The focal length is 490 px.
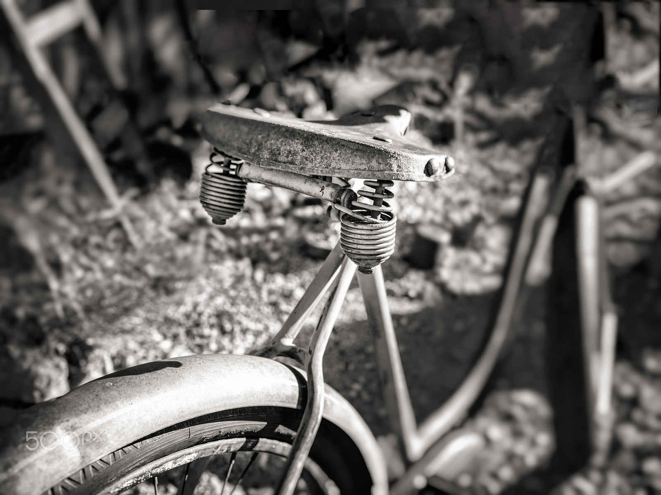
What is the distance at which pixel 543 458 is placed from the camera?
2326 mm

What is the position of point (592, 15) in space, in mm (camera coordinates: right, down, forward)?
(1409, -1247, 2619)

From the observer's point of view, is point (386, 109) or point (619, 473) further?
point (619, 473)

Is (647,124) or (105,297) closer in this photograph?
(105,297)

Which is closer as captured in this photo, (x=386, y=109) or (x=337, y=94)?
(x=386, y=109)

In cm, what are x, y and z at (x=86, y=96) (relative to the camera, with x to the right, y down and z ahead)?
(-111, -69, 222)

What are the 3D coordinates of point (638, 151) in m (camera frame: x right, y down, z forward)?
(1.85, -0.57, 2.92)

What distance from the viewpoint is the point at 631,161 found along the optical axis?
9.45 ft

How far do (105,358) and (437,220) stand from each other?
5.86 ft

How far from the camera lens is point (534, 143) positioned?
2.88 metres

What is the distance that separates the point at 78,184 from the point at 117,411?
168 centimetres

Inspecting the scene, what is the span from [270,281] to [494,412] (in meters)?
1.29

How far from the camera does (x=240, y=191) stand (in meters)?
1.15

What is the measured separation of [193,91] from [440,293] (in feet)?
5.38

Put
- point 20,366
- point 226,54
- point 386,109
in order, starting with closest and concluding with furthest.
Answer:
point 386,109 → point 20,366 → point 226,54

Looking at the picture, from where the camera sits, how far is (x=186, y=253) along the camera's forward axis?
7.74 ft

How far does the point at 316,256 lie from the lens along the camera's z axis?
95.6 inches

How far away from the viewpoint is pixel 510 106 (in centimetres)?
293

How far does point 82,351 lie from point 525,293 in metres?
2.11

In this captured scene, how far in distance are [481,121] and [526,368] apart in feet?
4.82

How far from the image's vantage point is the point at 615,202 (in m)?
2.88

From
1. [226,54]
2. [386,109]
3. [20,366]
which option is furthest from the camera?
[226,54]

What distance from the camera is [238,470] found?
180 cm
